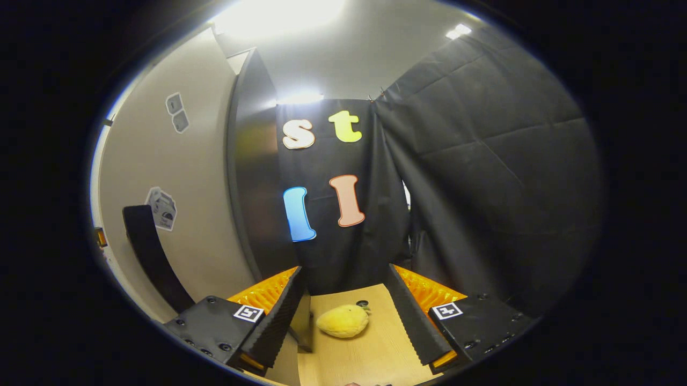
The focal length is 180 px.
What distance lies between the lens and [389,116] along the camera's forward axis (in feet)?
3.092

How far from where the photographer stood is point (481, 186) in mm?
455

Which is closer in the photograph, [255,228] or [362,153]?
[255,228]

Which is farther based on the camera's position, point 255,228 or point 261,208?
point 261,208

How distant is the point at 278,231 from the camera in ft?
1.468

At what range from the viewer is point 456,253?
58.3 centimetres

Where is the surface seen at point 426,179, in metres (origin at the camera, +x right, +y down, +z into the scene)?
(0.401, -0.094, 0.759)

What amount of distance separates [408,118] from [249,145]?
799mm

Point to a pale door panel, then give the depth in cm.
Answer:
(204, 214), 18.7 cm

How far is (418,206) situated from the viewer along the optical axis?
2.715 ft

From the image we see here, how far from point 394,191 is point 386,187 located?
0.180 ft

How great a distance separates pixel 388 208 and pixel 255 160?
79.4cm

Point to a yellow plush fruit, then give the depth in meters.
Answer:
(342, 320), 0.436 meters

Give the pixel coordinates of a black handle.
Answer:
(152, 257)

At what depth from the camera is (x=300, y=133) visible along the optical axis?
3.024 feet

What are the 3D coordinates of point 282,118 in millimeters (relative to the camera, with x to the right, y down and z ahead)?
(-380, -551, 905)

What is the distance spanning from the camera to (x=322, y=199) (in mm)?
887

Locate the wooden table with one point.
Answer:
[349, 365]

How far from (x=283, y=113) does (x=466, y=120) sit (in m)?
0.995

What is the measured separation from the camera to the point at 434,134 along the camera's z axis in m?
0.631

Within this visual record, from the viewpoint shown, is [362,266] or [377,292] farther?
[362,266]
